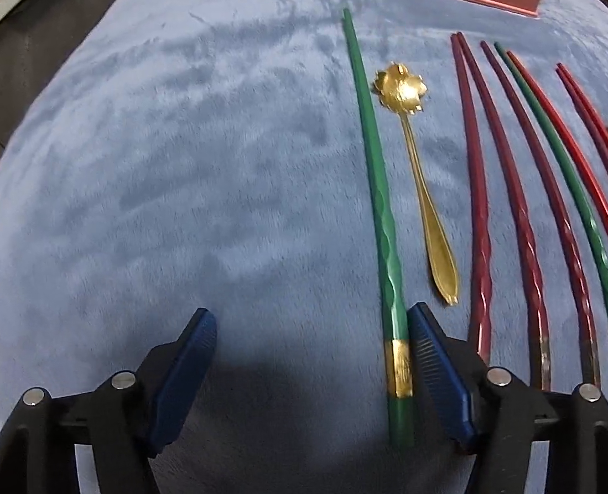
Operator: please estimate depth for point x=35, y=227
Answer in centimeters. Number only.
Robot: 12.5
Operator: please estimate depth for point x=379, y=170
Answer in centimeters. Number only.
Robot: 13.7
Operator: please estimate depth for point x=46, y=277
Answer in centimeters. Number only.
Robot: 11.9
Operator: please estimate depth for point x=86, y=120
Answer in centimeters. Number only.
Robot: 15.0
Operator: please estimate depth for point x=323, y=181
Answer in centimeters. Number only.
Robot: 13.7
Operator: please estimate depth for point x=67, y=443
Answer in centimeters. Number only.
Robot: 5.6
